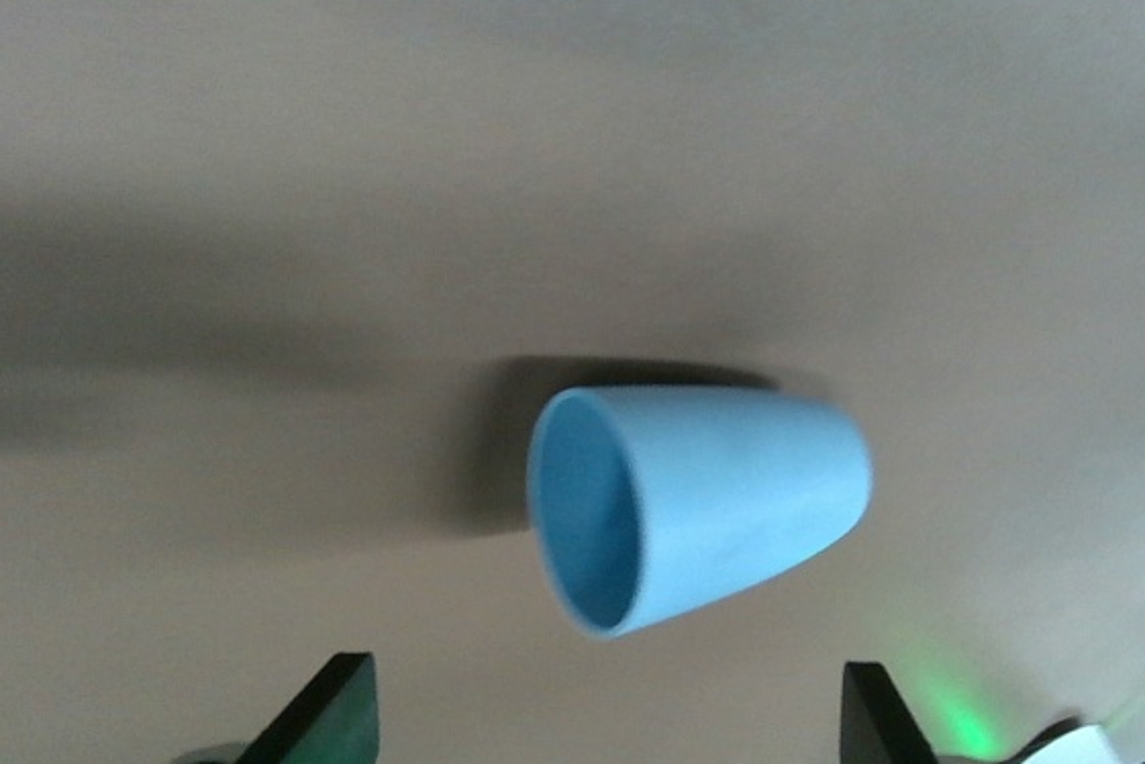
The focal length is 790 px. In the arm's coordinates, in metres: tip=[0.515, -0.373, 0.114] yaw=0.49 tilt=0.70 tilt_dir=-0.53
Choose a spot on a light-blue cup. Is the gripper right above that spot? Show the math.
Light-blue cup: at (674, 497)
Where the gripper would land: (469, 389)
Error right in the picture ≈ 0.042 m
Error up in the picture ≈ -0.009 m
Picture right, in the arm's axes = (cos(yaw), sin(yaw)) = (cos(0.49), sin(0.49)) = (0.882, 0.471)
Picture up, in the arm's axes = (-sin(yaw), cos(yaw)) = (-0.471, 0.882)
Move = error right × picture right + error up × picture up = 0.042 × (0.882, 0.471) + (-0.009) × (-0.471, 0.882) = (0.041, 0.012) m
New position = tip + move = (0.515, -0.373) + (0.041, 0.012) = (0.556, -0.361) m
Distance to move = √(0.041² + 0.012²) = 0.043 m
Lined up (within 0.02 m)? 0.043 ≥ 0.02, so no
